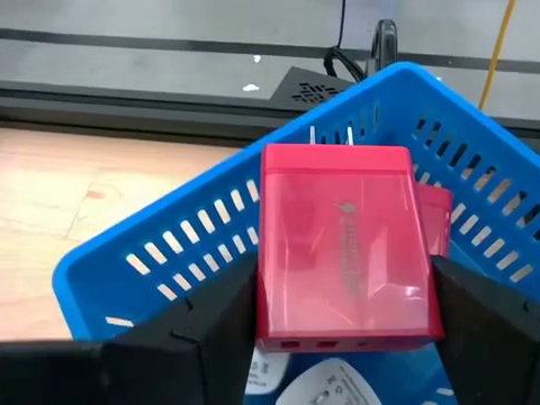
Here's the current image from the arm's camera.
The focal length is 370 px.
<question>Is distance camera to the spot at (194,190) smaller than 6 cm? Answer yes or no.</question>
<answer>No</answer>
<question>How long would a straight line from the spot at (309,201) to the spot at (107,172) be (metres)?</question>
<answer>0.148 m</answer>
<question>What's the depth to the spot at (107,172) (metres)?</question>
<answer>0.206 m</answer>
